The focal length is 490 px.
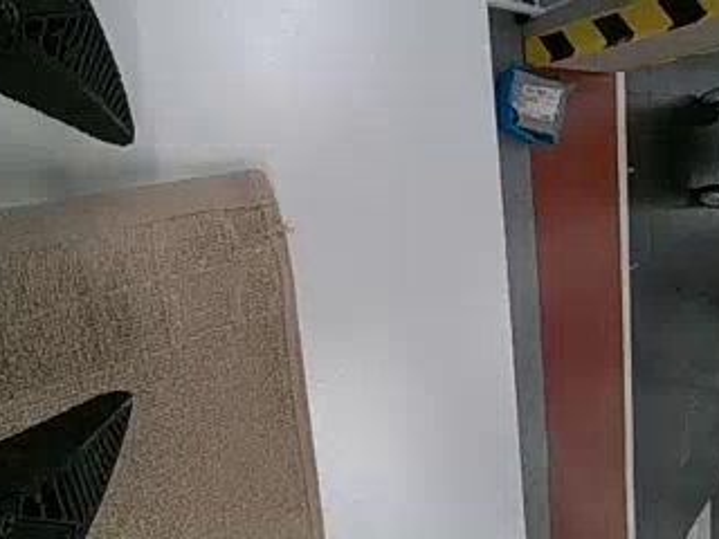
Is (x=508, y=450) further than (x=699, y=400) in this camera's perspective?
No

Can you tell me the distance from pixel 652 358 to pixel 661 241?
70.9cm

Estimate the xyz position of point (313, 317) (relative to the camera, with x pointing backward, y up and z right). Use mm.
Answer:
(-271, -27, -26)

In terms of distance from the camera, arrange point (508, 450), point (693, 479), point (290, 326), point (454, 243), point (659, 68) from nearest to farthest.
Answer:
point (290, 326) → point (454, 243) → point (508, 450) → point (659, 68) → point (693, 479)

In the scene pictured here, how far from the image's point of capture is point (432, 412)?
0.343m

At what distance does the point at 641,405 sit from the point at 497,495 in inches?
119.80

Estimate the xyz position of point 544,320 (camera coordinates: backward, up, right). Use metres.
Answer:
(-2.125, -0.215, 0.784)

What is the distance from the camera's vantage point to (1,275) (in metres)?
0.166

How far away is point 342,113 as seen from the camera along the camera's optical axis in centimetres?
27.5

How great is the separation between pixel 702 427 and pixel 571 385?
2221 mm

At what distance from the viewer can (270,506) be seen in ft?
0.817

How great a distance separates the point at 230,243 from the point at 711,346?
4.586 metres

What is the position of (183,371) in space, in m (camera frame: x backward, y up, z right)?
(-0.214, -0.046, -0.080)

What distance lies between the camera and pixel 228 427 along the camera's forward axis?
231 mm

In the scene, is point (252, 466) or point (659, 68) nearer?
point (252, 466)

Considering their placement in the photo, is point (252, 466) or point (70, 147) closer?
point (70, 147)

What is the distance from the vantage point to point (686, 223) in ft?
10.981

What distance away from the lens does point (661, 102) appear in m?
2.927

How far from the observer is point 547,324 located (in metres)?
2.137

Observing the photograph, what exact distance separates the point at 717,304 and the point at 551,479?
265.8cm

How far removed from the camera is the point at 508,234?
1.889 metres

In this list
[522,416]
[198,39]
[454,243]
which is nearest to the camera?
[198,39]

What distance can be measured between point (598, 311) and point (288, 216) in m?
2.561
